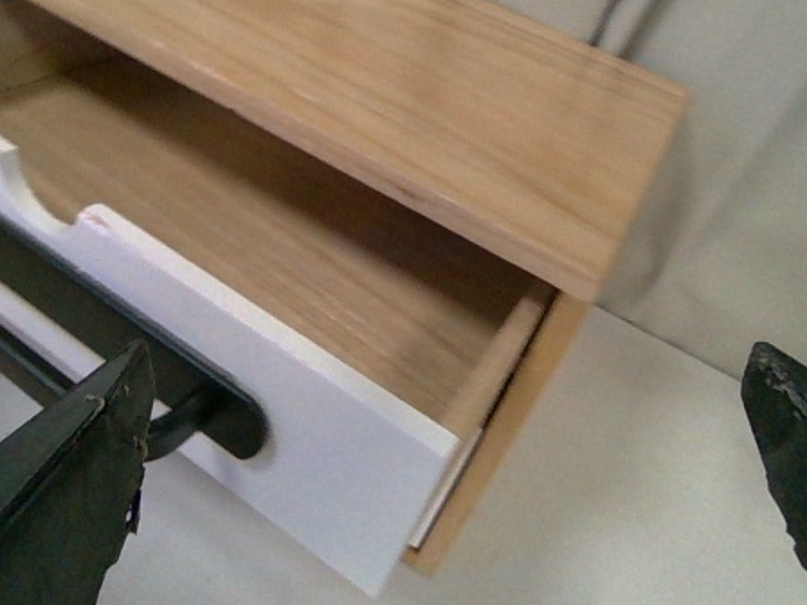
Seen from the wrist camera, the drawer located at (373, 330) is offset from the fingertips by 1.0cm to the left.
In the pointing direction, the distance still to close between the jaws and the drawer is 17.7cm.
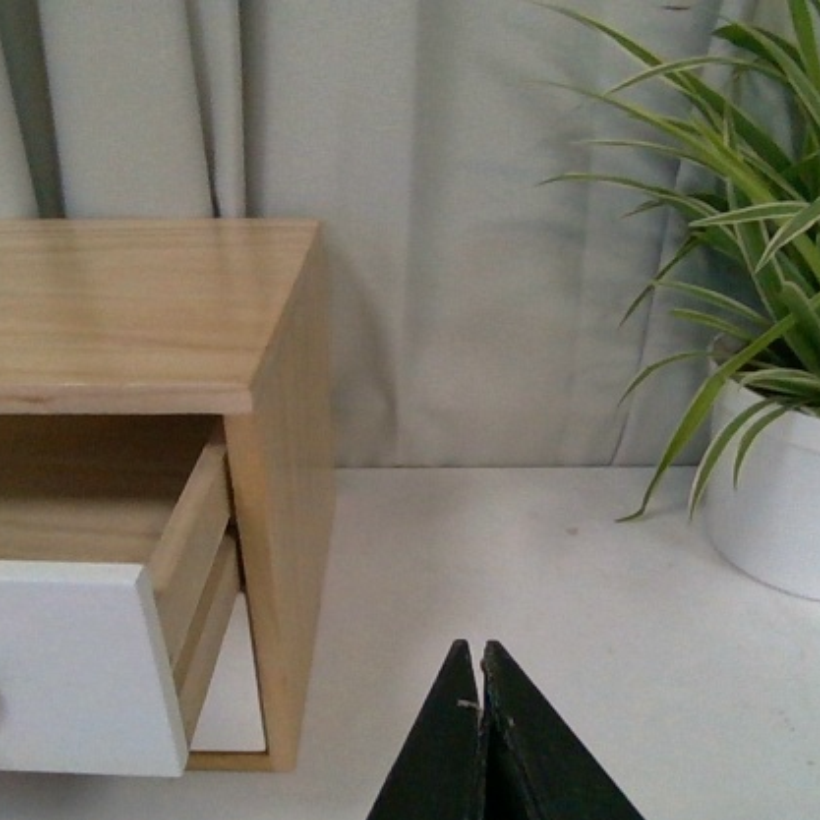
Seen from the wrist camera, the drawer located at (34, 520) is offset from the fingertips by 17.1cm to the left.
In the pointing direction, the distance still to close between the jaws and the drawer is 22.1cm.
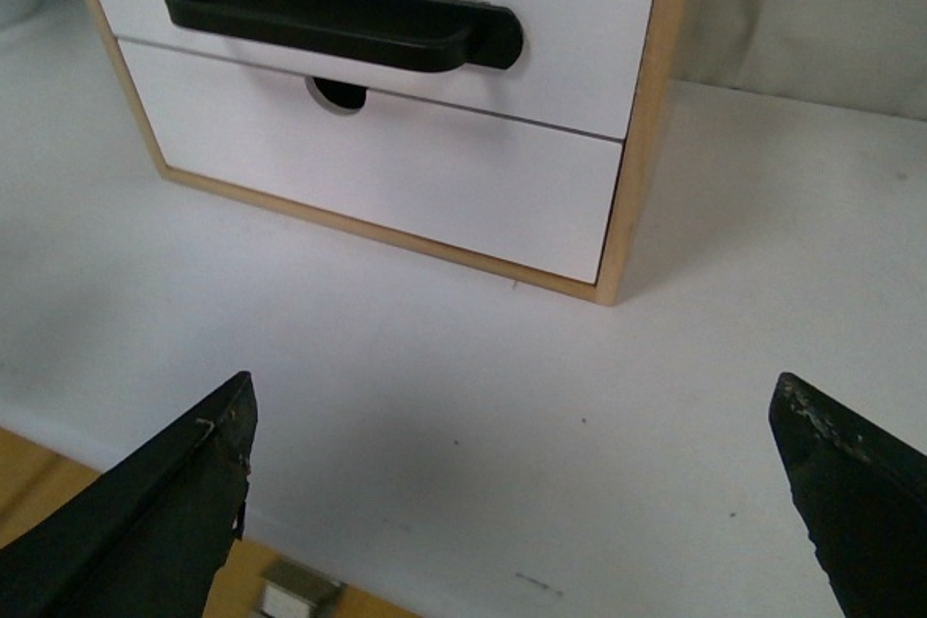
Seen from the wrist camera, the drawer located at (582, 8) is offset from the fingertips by 4.6cm to the right.
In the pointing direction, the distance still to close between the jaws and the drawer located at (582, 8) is 20.0cm.
